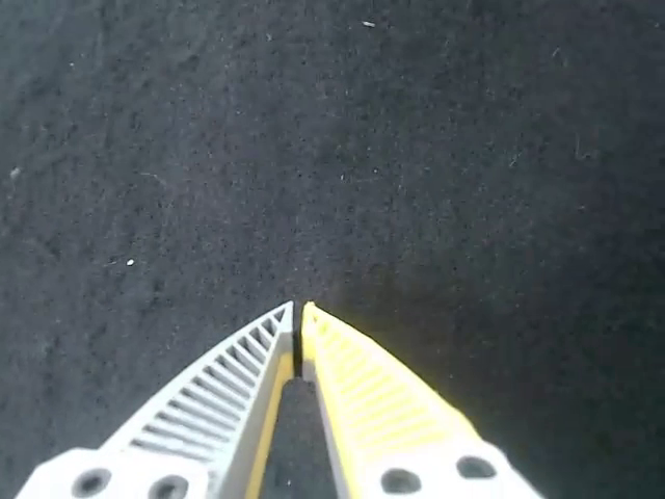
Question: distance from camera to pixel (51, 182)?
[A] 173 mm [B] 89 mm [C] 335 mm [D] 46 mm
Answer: A

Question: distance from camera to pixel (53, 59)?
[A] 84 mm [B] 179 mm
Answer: B

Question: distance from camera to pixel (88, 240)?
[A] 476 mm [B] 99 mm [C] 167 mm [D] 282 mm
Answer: C

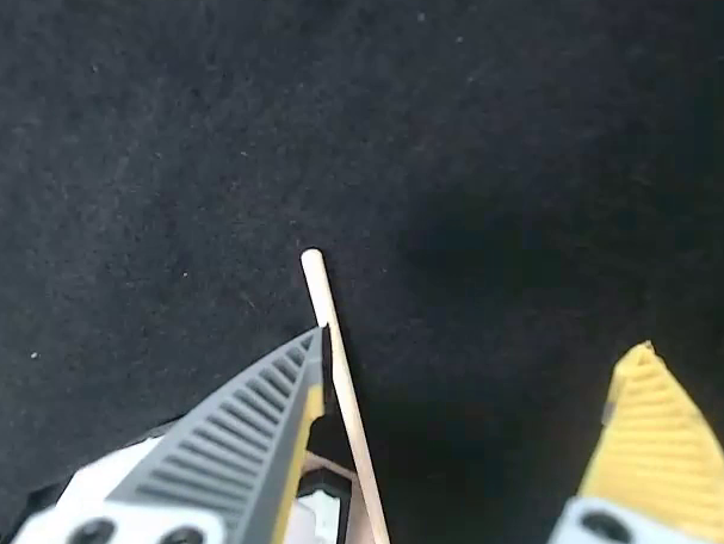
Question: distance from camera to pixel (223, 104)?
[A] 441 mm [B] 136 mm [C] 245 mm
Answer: B

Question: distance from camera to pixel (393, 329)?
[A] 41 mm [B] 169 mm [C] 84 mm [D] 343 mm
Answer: B

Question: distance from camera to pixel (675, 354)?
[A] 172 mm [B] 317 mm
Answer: A

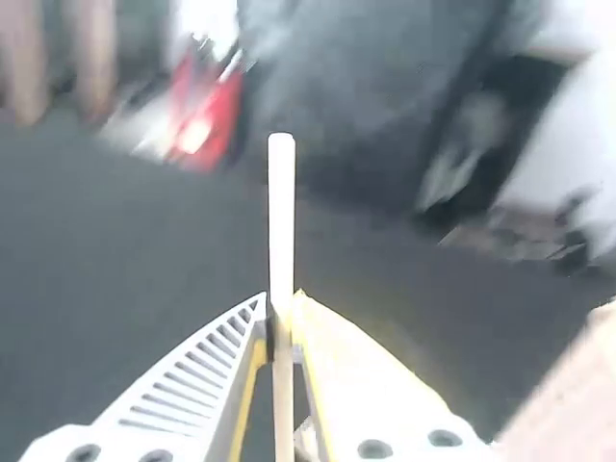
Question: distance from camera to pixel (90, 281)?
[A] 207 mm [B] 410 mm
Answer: B

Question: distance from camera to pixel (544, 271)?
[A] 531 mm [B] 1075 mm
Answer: A

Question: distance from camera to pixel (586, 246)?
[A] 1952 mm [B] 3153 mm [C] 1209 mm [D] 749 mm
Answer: C

